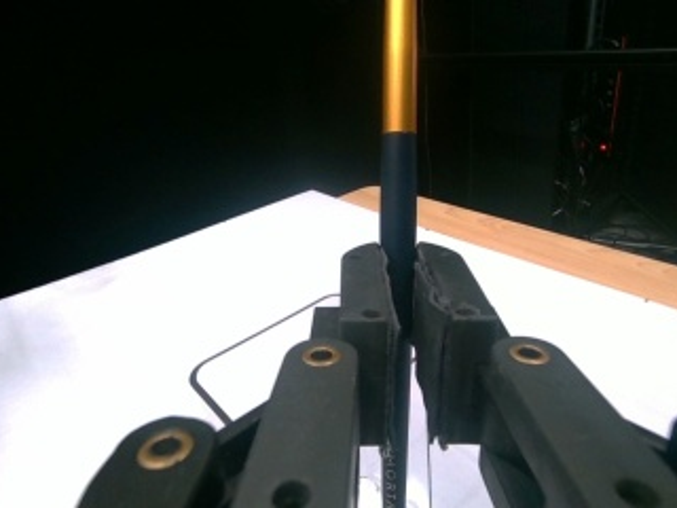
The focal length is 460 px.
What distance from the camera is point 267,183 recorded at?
1214mm

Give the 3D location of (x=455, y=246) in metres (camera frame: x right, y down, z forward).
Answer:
(0.107, -0.007, 0.412)

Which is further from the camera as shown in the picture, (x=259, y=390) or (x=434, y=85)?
(x=434, y=85)

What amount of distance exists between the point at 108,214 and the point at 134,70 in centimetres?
30.1

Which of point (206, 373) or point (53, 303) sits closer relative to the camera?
point (206, 373)

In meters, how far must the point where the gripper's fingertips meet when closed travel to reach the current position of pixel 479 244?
0.352

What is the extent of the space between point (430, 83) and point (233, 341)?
1.203 m

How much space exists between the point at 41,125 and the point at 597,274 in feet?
3.129

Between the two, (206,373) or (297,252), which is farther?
(297,252)

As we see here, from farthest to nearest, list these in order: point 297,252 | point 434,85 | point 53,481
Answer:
point 434,85, point 297,252, point 53,481

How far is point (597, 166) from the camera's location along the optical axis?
5.608 ft

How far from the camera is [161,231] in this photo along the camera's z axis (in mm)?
1076

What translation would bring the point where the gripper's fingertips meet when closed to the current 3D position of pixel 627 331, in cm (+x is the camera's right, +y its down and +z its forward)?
(16.7, 4.2, 16.7)

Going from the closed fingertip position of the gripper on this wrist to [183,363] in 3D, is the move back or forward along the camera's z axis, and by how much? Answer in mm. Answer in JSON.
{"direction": "forward", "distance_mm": 199}

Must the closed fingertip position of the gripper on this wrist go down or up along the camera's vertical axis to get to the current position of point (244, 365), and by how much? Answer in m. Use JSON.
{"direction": "down", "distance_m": 0.066}

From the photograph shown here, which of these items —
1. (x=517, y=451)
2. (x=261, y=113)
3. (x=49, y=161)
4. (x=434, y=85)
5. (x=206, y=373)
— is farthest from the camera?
(x=434, y=85)

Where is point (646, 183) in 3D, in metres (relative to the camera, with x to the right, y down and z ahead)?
(1.120, -0.258, 1.613)

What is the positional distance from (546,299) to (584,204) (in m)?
1.578

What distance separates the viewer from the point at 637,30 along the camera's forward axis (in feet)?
4.965

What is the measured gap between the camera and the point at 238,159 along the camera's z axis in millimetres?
1143

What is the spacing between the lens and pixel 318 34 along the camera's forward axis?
3.923 ft

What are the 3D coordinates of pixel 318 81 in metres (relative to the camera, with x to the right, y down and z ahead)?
(-0.052, -0.459, 1.227)

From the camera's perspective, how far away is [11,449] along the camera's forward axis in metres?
0.261

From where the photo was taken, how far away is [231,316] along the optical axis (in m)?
0.354

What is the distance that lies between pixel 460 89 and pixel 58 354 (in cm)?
132.2

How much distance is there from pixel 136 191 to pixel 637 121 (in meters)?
1.686

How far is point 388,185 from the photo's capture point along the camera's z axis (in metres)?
0.087
